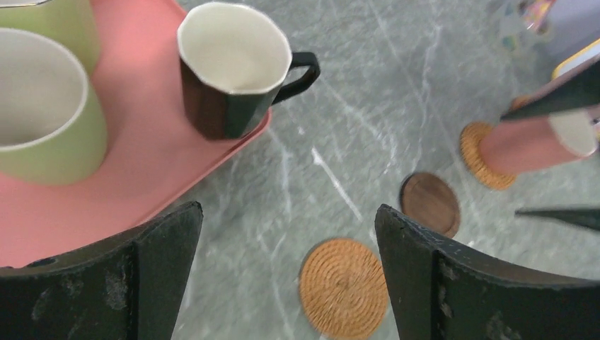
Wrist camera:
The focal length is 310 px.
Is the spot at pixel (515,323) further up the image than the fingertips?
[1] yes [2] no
[2]
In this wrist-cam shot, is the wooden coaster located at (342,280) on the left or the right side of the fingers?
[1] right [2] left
[1]
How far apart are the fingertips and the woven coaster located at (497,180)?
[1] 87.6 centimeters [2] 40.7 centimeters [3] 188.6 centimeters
[2]
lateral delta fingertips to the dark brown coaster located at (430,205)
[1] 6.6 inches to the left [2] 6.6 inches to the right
[2]
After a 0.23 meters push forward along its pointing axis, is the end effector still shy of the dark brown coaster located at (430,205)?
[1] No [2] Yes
[1]
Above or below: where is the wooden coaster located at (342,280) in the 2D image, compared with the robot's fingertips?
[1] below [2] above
[1]
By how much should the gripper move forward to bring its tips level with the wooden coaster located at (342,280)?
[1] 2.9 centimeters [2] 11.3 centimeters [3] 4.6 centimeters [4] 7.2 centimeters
[1]
